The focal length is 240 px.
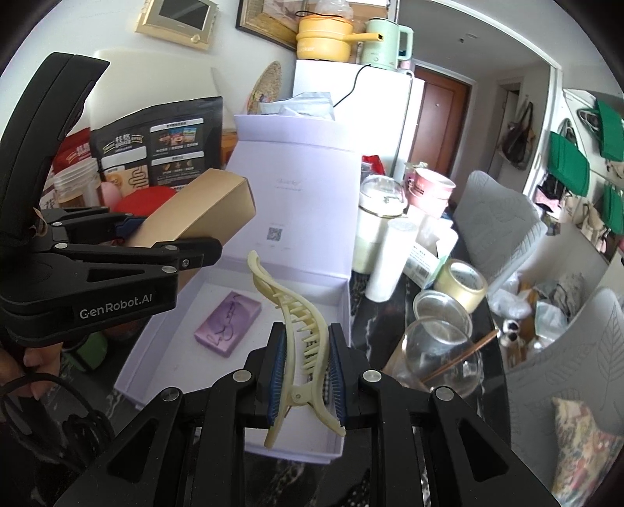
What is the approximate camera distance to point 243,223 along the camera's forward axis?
17.6 centimetres

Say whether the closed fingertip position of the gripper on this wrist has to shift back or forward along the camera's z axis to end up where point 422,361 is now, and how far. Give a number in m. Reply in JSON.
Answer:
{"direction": "forward", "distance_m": 0.083}

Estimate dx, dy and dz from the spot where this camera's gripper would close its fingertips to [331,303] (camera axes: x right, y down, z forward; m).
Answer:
(0.036, 0.017, 0.218)

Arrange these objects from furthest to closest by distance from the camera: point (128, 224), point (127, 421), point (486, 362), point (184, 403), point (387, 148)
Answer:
point (387, 148), point (486, 362), point (127, 421), point (128, 224), point (184, 403)

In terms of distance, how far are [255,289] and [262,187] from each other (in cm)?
15.7

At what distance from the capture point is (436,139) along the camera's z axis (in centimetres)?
289.5

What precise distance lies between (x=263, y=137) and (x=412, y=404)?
1.404ft

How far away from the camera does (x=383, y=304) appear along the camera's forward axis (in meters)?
0.371

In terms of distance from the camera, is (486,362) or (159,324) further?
(486,362)

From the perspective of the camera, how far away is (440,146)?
2.930 m

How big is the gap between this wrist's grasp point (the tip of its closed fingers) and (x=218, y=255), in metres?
0.078

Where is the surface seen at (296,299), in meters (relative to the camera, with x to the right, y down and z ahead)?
(-0.005, 0.017, 0.124)

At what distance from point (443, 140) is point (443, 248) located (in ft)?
11.918

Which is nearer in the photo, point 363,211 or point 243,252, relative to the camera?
point 243,252

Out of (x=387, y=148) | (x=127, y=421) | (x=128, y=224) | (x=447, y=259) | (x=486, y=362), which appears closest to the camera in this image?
(x=128, y=224)

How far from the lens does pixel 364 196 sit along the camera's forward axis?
0.346 metres

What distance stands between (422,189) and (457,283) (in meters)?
0.184

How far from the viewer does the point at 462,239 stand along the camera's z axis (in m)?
0.612

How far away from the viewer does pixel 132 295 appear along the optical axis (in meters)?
0.074

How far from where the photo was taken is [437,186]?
1.241ft

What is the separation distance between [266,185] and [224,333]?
8.90 inches

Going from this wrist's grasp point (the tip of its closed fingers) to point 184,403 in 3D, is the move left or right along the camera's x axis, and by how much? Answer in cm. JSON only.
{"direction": "left", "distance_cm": 4.3}

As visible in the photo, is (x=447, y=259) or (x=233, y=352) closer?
(x=233, y=352)

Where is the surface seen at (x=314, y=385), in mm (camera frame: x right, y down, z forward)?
(3, 52, 95)

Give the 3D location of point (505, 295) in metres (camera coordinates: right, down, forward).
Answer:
(1.437, 0.213, 1.291)

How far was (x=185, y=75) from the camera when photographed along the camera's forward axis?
1.231ft

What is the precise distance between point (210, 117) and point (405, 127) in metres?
0.777
